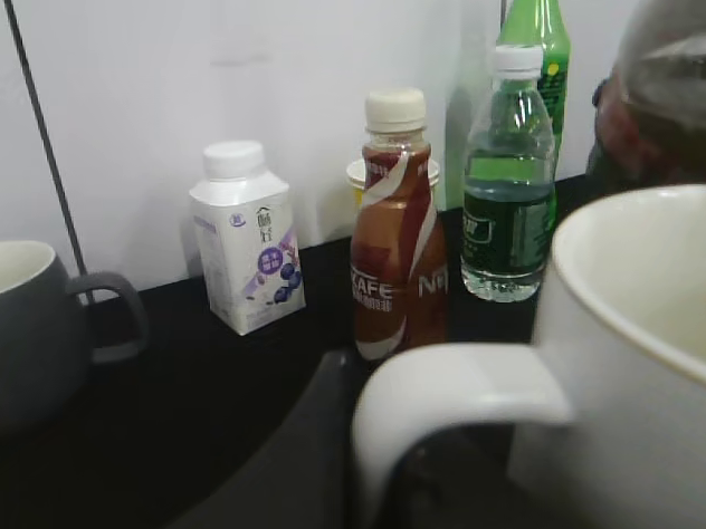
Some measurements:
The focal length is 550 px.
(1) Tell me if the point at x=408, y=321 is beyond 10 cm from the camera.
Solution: yes
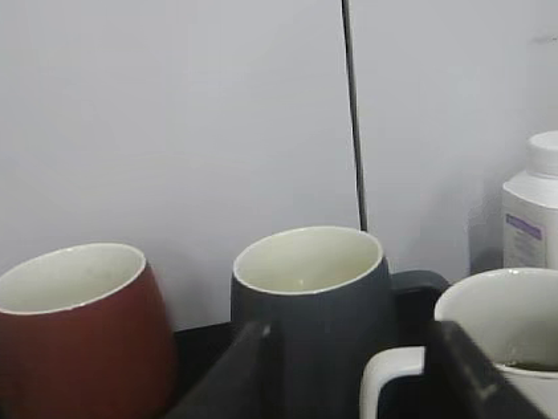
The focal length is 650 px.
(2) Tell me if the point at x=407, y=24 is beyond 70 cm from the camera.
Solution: no
